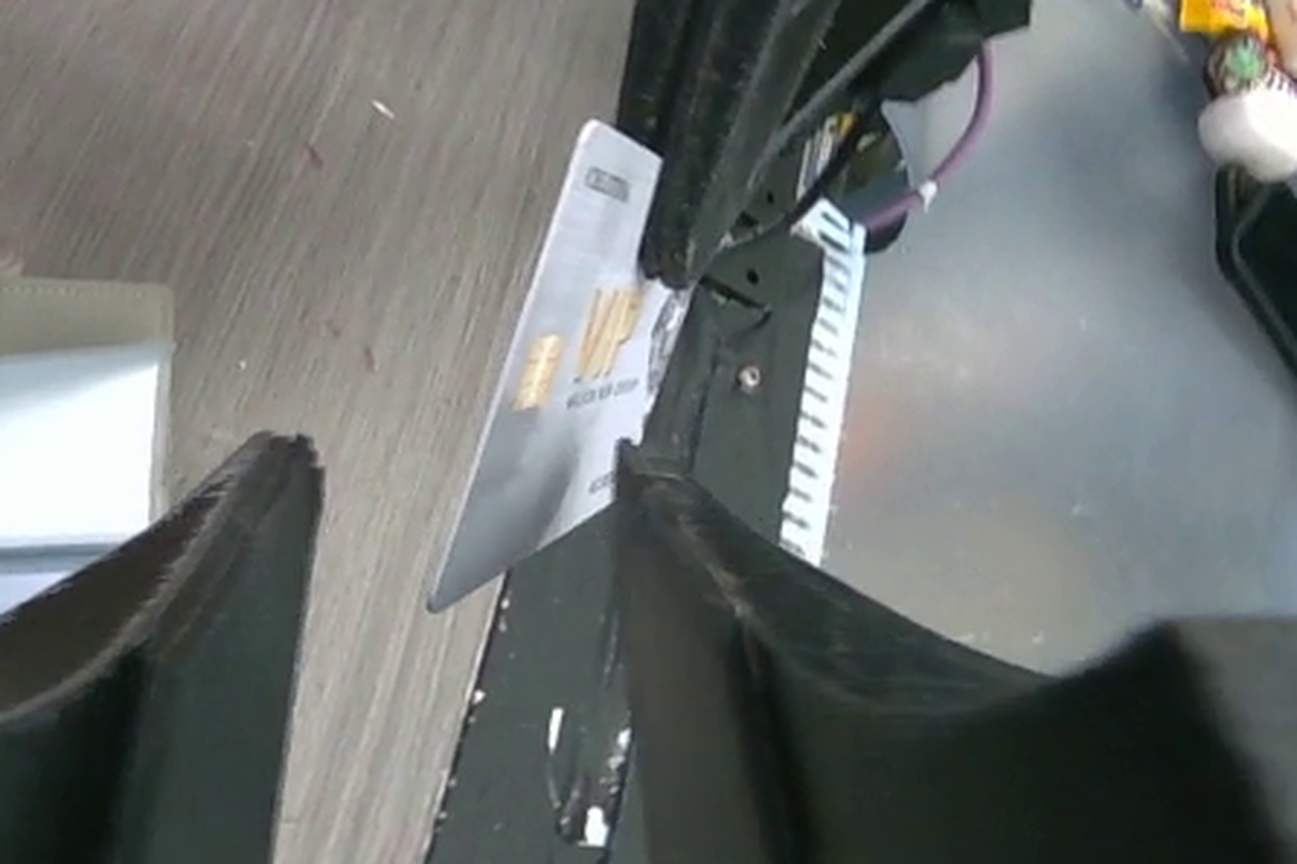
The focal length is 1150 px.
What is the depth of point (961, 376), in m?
0.520
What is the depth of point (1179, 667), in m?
0.037
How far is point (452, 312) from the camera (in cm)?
40.0
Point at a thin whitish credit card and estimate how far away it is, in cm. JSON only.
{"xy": [580, 370], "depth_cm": 14.5}
